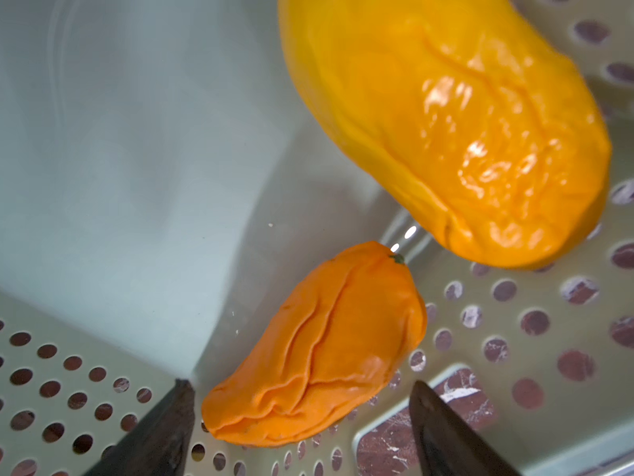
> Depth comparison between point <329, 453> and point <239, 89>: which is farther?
Point <329, 453>.
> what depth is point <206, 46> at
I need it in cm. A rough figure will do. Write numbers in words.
Ten centimetres.
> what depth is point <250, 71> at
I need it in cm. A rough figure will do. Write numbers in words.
Ten centimetres.
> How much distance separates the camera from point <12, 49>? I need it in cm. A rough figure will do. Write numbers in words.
Ten centimetres.
